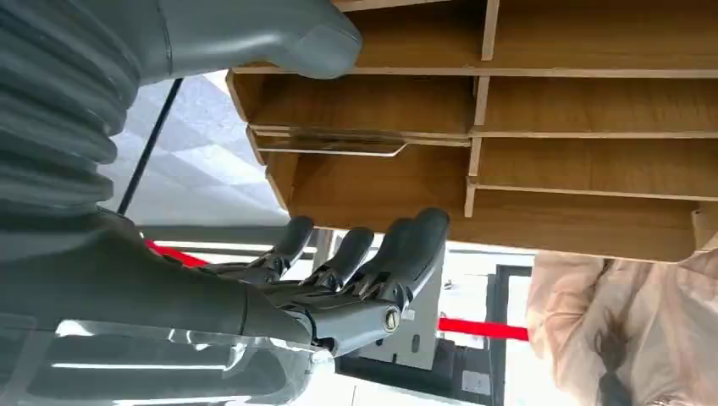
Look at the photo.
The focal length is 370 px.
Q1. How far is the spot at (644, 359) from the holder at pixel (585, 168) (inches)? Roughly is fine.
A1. 26 inches

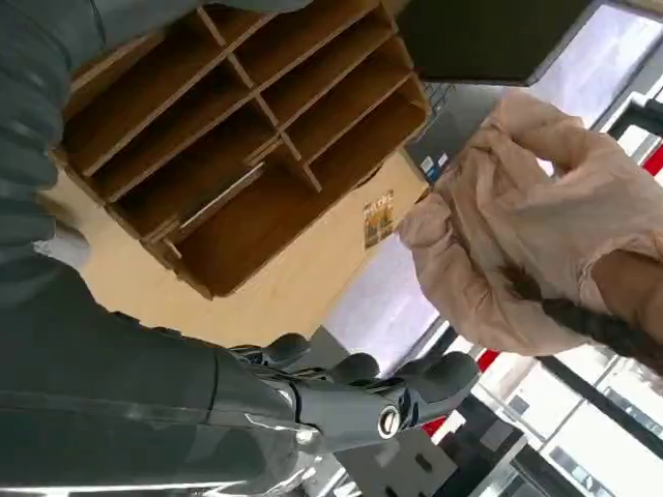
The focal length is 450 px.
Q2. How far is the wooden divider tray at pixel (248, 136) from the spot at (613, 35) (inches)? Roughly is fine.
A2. 117 inches

